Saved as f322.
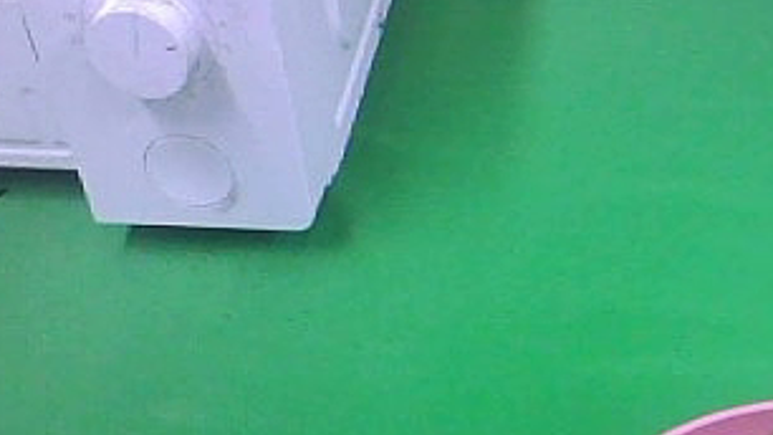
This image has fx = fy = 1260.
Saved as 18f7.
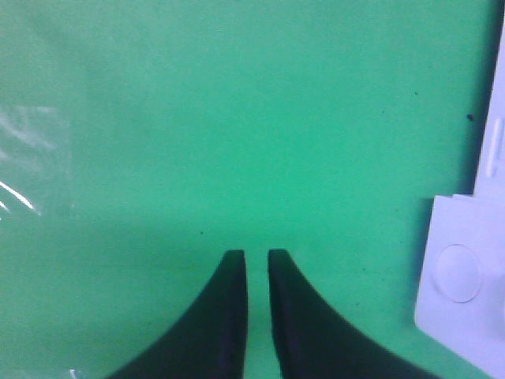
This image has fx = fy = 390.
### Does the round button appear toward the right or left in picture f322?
left

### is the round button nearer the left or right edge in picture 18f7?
right

